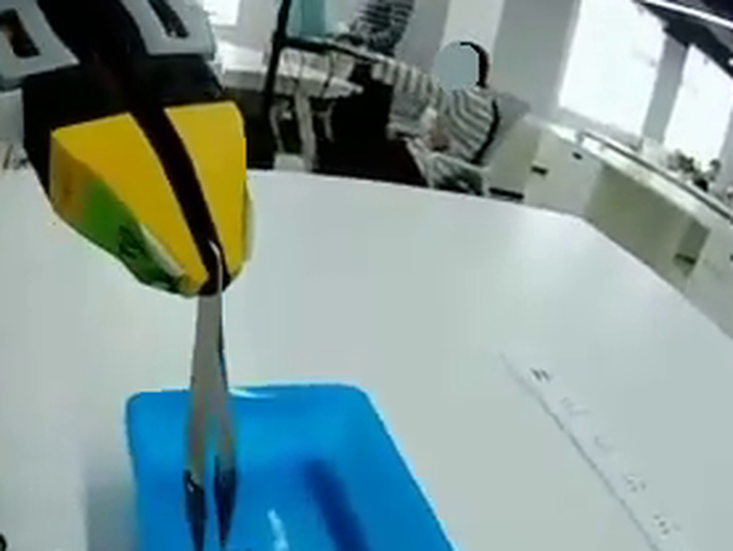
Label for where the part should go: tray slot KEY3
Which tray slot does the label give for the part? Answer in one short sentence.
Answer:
The label says the part should go in tray slot KEY3.
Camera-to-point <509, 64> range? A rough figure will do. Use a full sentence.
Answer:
The camera sees point <509, 64> at a depth of 409 cm.
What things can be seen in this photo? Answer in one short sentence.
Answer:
There is a yellow and black gripper with metal tweezers, a blue tray, a white table, a person in a striped top and some bright windows.
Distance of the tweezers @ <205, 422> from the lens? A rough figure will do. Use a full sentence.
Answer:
From the look of it, the tweezers @ <205, 422> are 14 cm from the camera.
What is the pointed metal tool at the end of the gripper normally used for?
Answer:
Picking up small objects
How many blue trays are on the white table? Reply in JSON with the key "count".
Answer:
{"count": 1}
